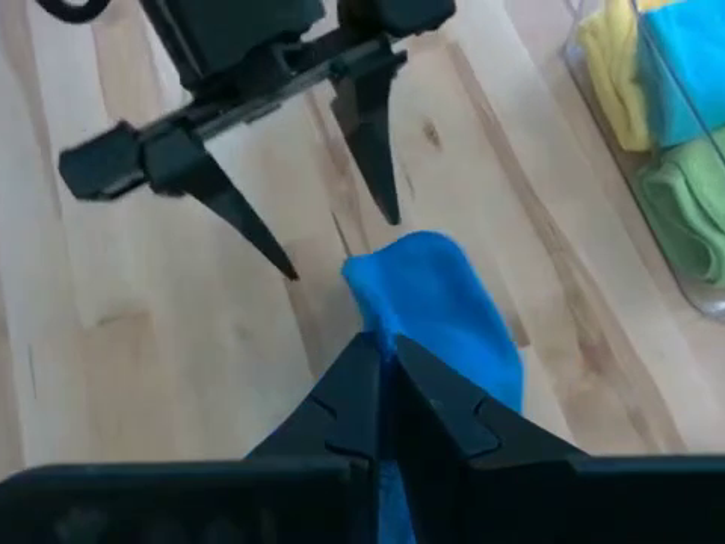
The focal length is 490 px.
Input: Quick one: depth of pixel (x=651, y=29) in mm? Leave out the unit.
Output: 276
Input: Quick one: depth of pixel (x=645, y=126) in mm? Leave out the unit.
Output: 306
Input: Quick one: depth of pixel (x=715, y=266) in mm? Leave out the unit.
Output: 283
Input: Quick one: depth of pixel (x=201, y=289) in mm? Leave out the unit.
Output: 313
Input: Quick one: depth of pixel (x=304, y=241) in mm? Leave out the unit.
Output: 323
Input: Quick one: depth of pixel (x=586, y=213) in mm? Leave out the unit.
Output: 328
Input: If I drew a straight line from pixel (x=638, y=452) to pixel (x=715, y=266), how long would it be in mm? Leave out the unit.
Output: 115
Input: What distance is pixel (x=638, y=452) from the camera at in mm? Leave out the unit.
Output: 285
